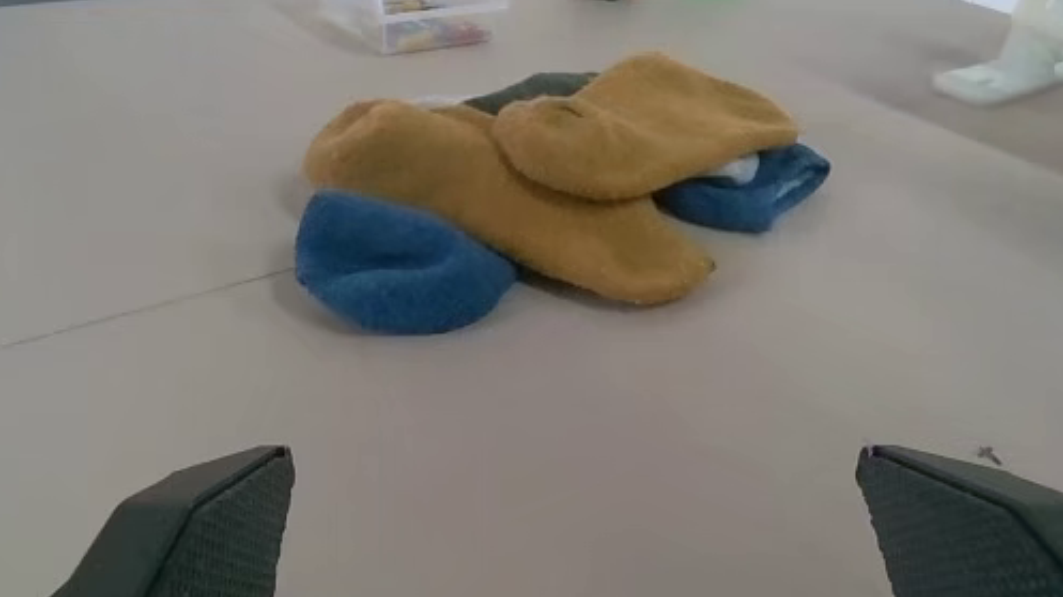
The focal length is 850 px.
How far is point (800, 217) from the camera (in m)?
0.393
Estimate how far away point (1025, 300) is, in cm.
34.1
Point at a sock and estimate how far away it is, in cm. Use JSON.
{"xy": [405, 155], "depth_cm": 33.8}
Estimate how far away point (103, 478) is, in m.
0.233
